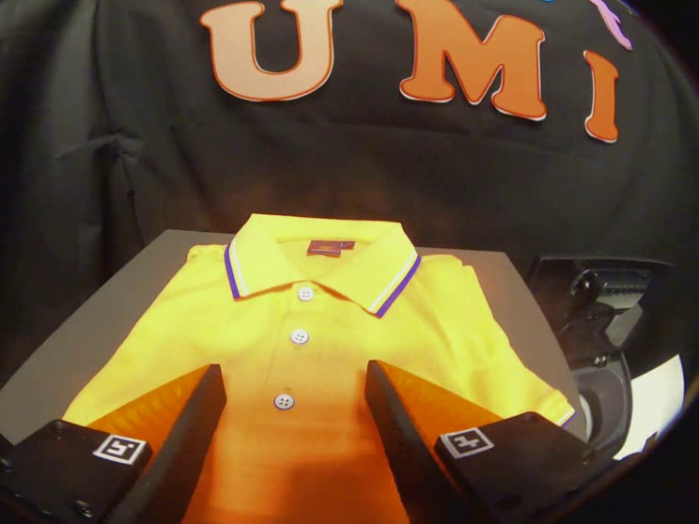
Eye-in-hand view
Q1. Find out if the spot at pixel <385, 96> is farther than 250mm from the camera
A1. yep

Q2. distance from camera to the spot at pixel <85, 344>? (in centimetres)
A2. approx. 18.1cm

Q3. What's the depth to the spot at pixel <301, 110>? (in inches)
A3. approx. 22.7in

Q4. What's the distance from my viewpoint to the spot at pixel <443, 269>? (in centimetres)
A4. approx. 29.1cm

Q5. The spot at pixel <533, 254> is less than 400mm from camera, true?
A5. nope

